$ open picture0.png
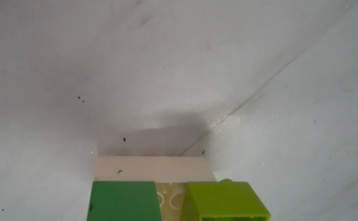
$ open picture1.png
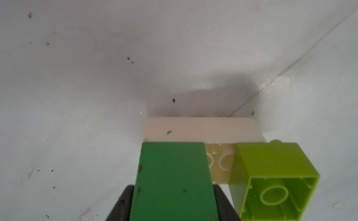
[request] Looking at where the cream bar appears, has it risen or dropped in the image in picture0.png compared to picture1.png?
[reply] dropped
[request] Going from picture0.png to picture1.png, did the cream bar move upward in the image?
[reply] yes
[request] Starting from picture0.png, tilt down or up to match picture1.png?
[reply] down
